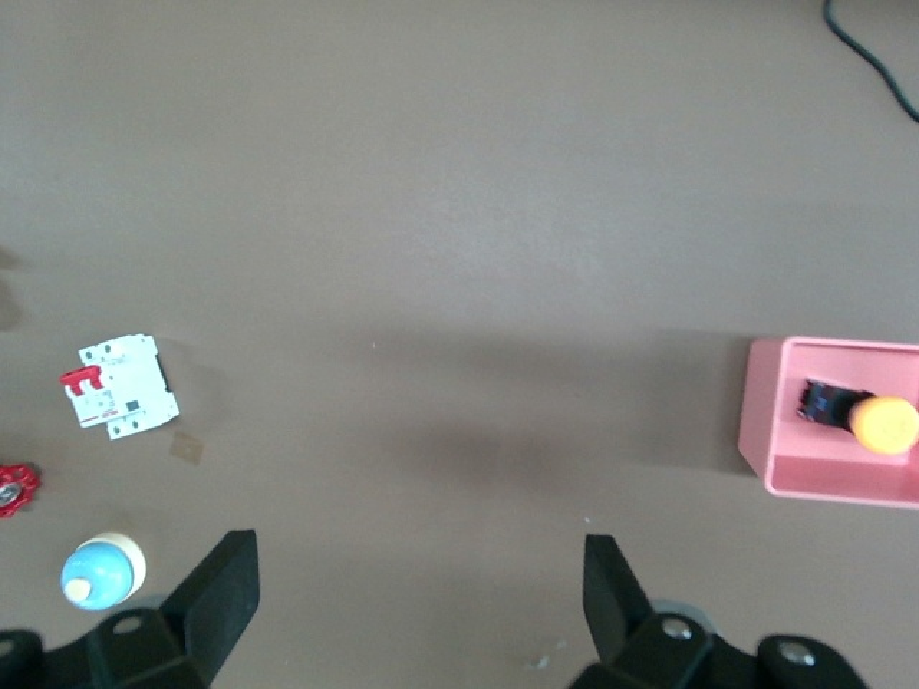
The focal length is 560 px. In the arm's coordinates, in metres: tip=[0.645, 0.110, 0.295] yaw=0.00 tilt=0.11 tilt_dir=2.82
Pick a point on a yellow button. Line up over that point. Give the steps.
Yellow button: pixel (882, 422)
Going straight down, the gripper lands at: (485, 390)
Gap right in the image ≈ 0.259 m
Gap up in the image ≈ -0.007 m
Image right, in the arm's axes = (cos(yaw), sin(yaw)) = (cos(0.00), sin(0.00)) = (1.000, 0.000)
Image up, in the arm's axes = (-sin(yaw), cos(yaw)) = (0.000, 1.000)
Move = gap right * image right + gap up * image up = 0.259 * (1.000, 0.000) + (-0.007) * (0.000, 1.000) = (0.259, -0.007) m
New position = tip + move = (0.645, 0.110) + (0.259, -0.007) = (0.904, 0.103) m
Distance to move = sqrt(0.259^2 + (-0.007)^2) = 0.259 m
Already lined up (within 0.02 m)? 0.259 >= 0.02, so no
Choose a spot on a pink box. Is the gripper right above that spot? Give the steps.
Pink box: pixel (801, 458)
Going straight down, the gripper lands at: (485, 390)
Gap right in the image ≈ 0.250 m
Gap up in the image ≈ -0.053 m
Image right, in the arm's axes = (cos(yaw), sin(yaw)) = (cos(0.00), sin(0.00)) = (1.000, 0.000)
Image up, in the arm's axes = (-sin(yaw), cos(yaw)) = (0.000, 1.000)
Move = gap right * image right + gap up * image up = 0.250 * (1.000, 0.000) + (-0.053) * (0.000, 1.000) = (0.250, -0.053) m
New position = tip + move = (0.645, 0.110) + (0.250, -0.053) = (0.895, 0.057) m
Distance to move = sqrt(0.250^2 + (-0.053)^2) = 0.256 m
Lined up (within 0.02 m)? 0.256 >= 0.02, so no
